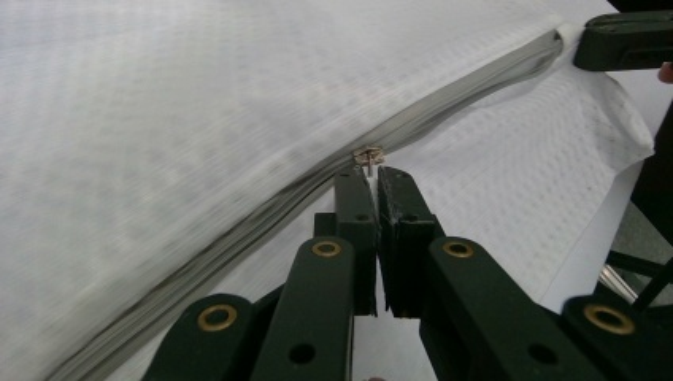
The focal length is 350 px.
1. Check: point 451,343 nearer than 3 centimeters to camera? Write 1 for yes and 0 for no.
0
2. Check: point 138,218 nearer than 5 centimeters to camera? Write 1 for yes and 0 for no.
0
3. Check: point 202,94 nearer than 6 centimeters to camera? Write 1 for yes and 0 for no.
0
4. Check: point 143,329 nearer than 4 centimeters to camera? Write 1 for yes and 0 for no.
0
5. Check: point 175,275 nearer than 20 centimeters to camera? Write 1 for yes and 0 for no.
1
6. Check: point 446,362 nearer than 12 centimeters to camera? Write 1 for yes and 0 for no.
1
